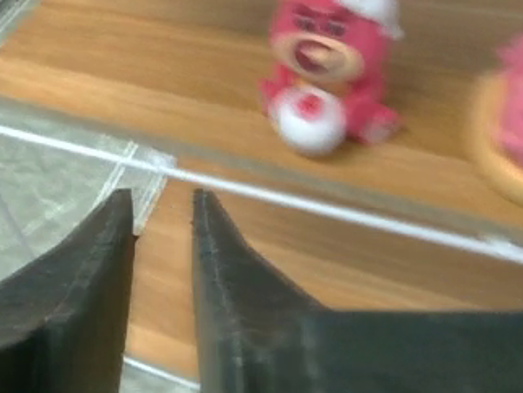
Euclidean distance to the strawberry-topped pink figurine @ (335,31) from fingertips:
8.6 centimetres
